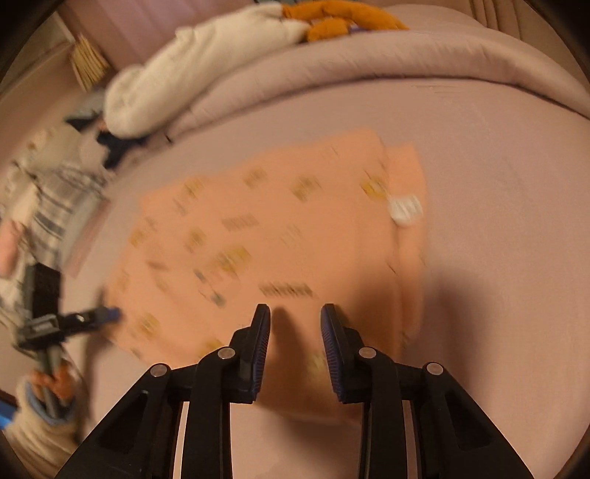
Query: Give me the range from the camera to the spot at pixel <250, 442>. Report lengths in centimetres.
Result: about 10.4 centimetres
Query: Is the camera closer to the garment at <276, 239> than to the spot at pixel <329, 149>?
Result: yes
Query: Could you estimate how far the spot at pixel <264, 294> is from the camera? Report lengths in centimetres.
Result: about 14.8 centimetres
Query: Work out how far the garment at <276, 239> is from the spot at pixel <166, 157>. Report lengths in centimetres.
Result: about 41.4 centimetres
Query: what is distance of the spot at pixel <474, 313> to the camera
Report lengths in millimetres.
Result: about 96 millimetres
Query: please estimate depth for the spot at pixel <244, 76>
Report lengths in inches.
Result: about 12.1 inches
